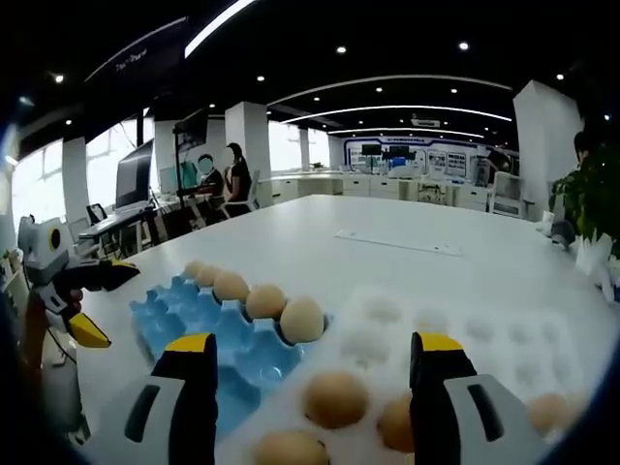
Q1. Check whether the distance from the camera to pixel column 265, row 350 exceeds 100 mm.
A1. Yes

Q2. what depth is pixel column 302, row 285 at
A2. 299 mm

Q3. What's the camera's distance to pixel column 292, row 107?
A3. 4803 mm

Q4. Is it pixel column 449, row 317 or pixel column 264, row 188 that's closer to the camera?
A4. Pixel column 449, row 317

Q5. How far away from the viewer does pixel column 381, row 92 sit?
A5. 3675 mm

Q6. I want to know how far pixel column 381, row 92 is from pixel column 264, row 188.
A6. 3567 mm

